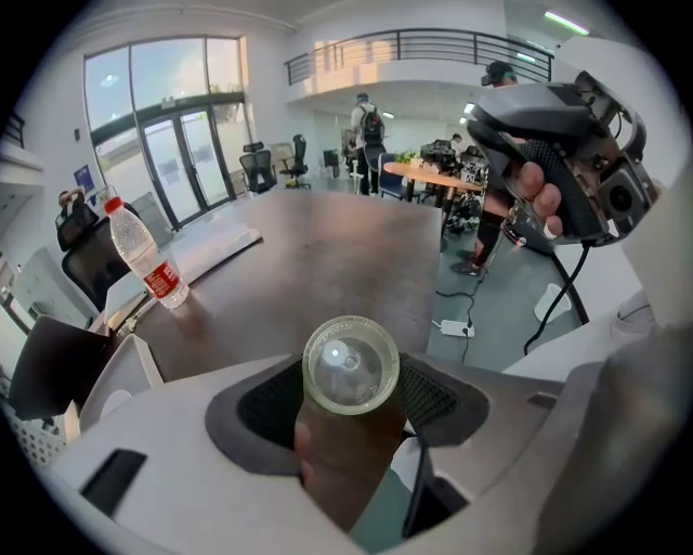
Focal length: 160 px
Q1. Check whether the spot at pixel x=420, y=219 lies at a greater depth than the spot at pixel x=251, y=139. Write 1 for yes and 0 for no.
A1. 0

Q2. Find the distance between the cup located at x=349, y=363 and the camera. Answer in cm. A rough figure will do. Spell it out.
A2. nine centimetres

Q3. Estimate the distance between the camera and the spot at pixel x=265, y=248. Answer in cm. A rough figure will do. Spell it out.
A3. thirty-five centimetres

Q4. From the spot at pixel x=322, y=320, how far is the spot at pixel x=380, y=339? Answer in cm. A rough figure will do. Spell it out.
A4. thirteen centimetres

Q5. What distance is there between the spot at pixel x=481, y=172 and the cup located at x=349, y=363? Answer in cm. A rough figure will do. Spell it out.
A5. one hundred fifty-four centimetres

